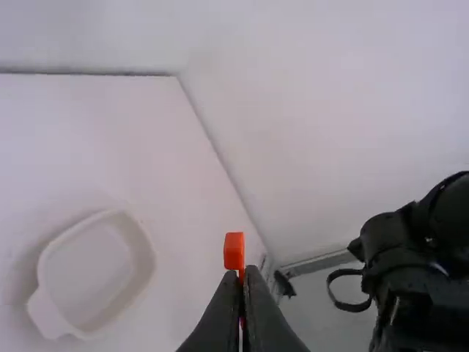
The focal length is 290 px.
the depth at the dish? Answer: 0.433 m
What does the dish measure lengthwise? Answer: 0.210 m
